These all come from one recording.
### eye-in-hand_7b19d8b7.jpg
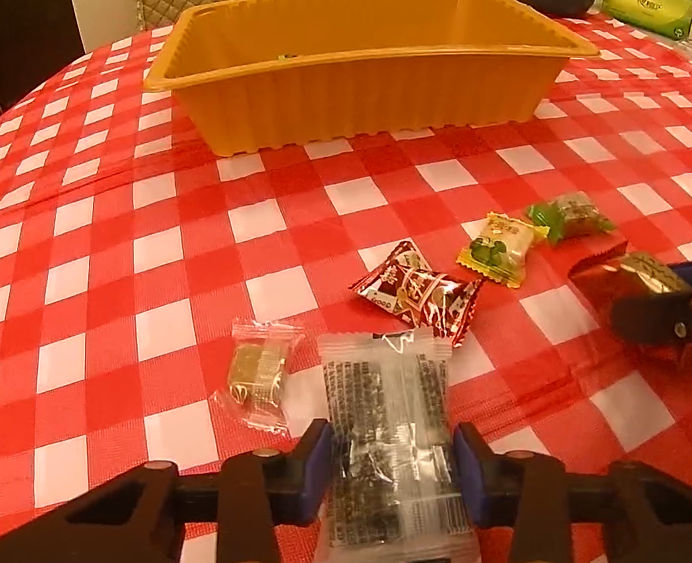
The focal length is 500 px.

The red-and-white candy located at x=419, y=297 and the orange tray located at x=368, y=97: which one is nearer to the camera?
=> the red-and-white candy
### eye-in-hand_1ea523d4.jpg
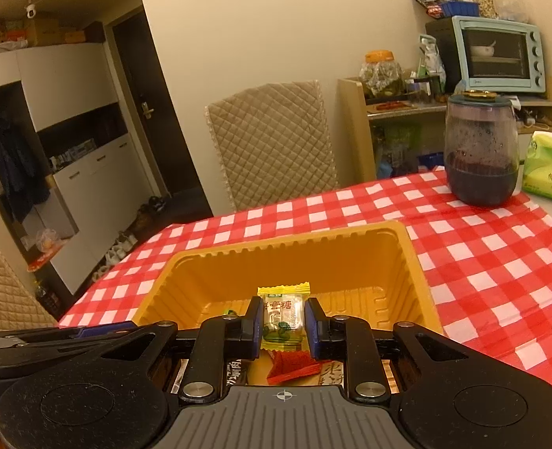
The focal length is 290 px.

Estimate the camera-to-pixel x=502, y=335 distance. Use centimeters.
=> 19.4 cm
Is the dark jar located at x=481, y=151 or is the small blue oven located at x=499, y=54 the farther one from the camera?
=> the small blue oven
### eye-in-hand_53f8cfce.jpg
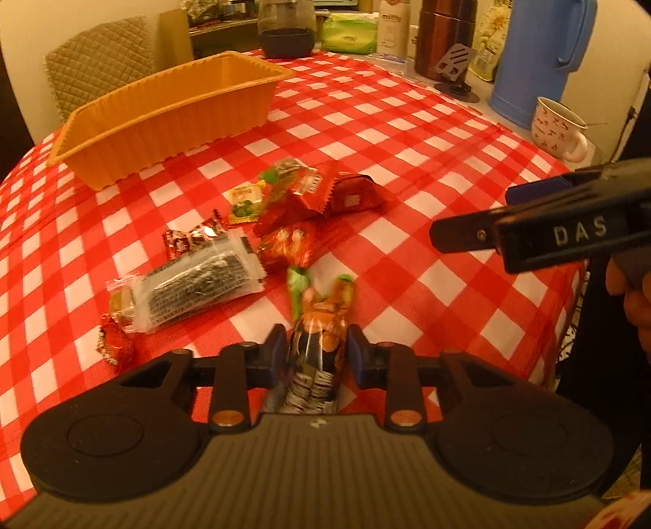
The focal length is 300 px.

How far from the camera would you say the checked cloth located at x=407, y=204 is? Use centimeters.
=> 24.4 cm
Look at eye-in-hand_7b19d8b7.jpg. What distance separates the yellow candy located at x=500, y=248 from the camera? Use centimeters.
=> 21.8 cm
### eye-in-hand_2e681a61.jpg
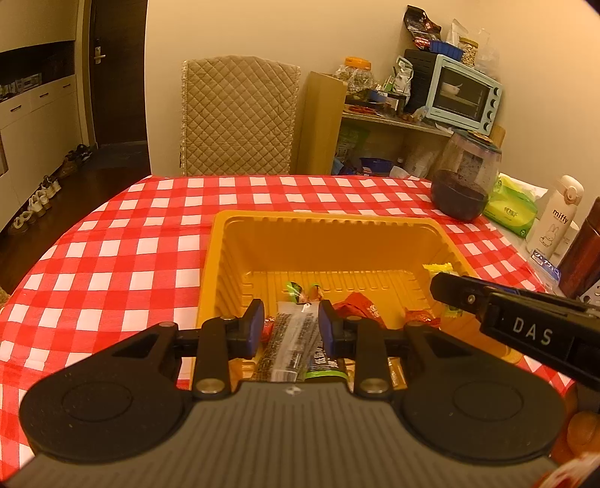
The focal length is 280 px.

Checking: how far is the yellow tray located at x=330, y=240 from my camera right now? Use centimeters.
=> 31.4 cm
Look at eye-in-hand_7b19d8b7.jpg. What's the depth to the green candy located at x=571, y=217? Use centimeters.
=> 22.7 cm
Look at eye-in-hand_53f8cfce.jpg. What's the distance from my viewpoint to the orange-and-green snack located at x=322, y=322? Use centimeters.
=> 14.3 cm
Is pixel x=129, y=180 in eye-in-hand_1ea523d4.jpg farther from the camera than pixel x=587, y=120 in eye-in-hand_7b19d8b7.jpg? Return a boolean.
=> true
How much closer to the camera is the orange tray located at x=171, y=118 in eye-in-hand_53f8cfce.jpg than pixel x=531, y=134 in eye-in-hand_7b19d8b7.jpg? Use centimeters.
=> 6.0 cm
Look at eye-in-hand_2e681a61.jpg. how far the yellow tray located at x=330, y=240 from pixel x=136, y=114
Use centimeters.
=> 285.6 cm
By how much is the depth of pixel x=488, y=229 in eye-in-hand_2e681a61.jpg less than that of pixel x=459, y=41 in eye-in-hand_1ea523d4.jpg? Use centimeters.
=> 26.3 cm
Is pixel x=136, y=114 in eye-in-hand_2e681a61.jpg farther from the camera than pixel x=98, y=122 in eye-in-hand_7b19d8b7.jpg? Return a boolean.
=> true
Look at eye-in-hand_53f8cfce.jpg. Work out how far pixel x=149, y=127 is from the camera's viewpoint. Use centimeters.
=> 24.1 cm
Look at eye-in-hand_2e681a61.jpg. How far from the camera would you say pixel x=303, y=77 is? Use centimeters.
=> 109.4 cm
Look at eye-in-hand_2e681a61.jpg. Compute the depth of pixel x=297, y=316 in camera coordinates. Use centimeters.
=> 22.7 cm
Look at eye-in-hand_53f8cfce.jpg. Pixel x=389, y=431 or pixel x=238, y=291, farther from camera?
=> pixel x=238, y=291
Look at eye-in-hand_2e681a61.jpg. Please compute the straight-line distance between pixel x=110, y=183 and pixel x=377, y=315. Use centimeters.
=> 230.1 cm
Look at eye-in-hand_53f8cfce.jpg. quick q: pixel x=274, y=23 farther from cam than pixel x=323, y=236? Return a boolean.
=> true
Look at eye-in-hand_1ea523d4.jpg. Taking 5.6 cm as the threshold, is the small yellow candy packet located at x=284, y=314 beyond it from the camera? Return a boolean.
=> true
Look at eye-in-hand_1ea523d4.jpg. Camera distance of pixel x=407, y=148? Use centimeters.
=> 120.0 cm
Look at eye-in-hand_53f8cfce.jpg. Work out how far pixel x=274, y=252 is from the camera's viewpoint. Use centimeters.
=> 19.0 cm
